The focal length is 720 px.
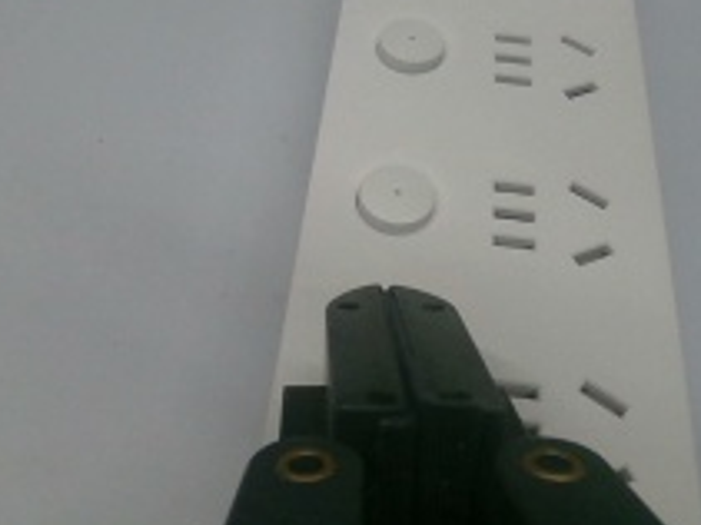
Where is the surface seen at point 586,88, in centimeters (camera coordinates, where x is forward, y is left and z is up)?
(16.7, -5.2, 3.9)

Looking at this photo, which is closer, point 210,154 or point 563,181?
point 563,181

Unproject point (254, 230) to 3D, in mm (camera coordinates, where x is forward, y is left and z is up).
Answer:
(175, 24, 7)

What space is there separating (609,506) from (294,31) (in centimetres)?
18.2

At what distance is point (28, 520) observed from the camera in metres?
0.13

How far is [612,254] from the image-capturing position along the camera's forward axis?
0.12 m

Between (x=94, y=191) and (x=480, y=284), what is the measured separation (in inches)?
4.13

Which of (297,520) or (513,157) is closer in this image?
(297,520)

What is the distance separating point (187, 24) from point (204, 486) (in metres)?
0.14

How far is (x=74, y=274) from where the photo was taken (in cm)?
16.3

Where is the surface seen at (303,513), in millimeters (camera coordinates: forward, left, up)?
(62, 4, -22)

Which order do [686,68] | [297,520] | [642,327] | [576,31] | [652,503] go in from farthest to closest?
[686,68], [576,31], [642,327], [652,503], [297,520]

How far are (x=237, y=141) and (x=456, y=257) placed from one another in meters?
0.09

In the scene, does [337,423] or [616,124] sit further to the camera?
[616,124]

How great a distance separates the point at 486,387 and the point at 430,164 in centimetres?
7.2

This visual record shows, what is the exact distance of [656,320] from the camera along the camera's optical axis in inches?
4.49

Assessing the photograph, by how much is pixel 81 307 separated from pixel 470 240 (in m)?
0.09

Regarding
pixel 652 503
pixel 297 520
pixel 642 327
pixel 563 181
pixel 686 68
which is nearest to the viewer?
pixel 297 520

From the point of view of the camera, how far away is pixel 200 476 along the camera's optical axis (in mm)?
140

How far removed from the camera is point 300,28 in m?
0.22

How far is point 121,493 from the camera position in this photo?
136mm

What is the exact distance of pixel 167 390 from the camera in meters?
0.15

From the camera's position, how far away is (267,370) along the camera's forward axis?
15.4cm
